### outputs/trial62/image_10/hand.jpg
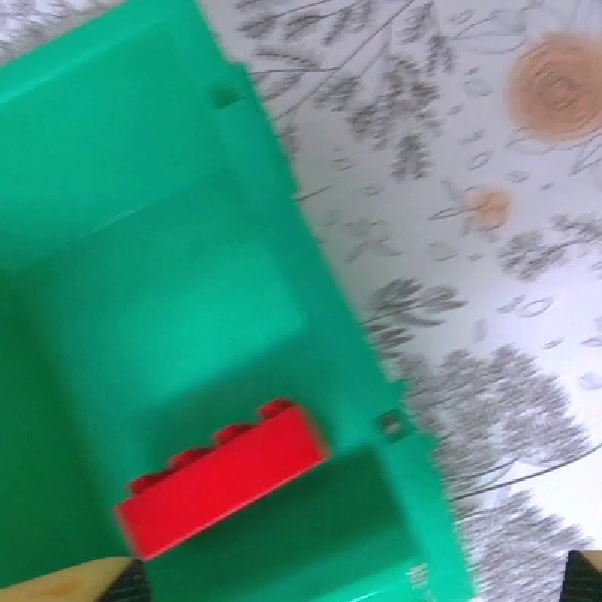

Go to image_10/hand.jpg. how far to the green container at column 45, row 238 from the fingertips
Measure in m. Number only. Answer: 0.180
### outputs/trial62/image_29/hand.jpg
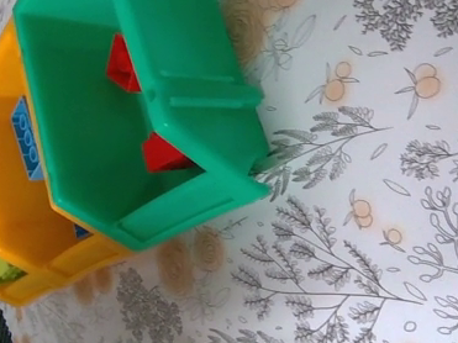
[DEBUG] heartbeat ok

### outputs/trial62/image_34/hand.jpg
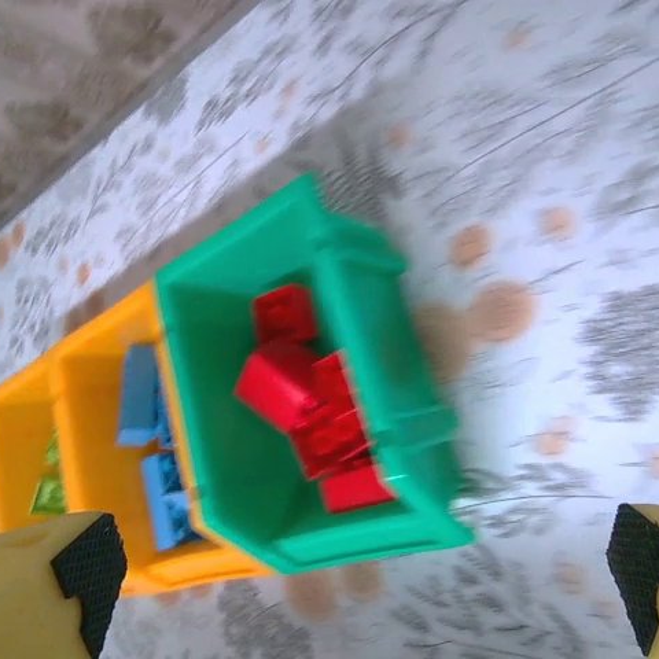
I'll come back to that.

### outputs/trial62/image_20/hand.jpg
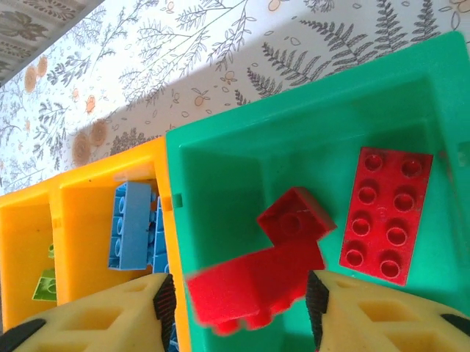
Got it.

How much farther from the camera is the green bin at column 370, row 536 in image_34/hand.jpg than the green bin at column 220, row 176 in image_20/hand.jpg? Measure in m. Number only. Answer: 0.104
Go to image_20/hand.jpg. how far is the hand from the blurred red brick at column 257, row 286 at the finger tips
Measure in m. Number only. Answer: 0.008
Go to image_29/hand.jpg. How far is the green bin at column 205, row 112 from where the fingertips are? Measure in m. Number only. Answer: 0.154
